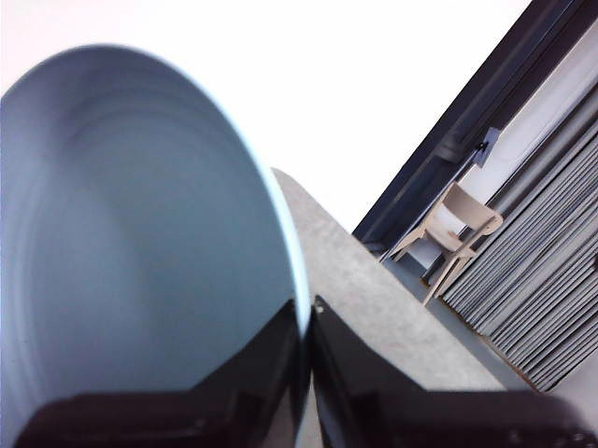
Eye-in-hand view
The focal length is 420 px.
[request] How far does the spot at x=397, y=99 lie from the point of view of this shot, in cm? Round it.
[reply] approximately 124 cm
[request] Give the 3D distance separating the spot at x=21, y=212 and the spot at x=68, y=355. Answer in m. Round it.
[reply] approximately 0.07 m
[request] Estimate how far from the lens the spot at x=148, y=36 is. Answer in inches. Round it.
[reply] approximately 25 in
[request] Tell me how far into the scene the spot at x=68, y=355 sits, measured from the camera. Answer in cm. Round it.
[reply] approximately 19 cm
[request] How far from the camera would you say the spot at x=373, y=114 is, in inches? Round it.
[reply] approximately 48 in
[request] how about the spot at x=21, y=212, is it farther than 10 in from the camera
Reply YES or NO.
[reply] NO
